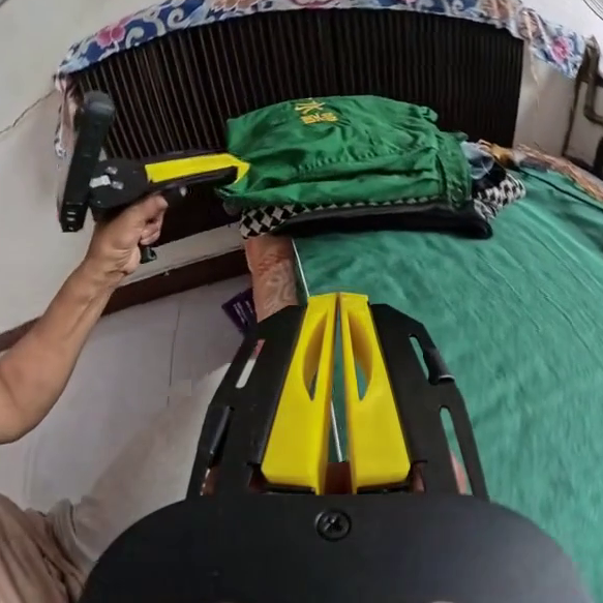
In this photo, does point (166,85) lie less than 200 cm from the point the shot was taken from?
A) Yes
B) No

A) Yes

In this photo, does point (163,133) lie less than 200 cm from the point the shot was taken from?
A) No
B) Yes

B) Yes

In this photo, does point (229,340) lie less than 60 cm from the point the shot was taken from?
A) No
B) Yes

A) No

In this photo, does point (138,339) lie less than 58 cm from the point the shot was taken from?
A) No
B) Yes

A) No

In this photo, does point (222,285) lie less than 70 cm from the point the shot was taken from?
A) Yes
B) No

B) No

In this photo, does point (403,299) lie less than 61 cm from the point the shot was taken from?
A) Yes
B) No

A) Yes

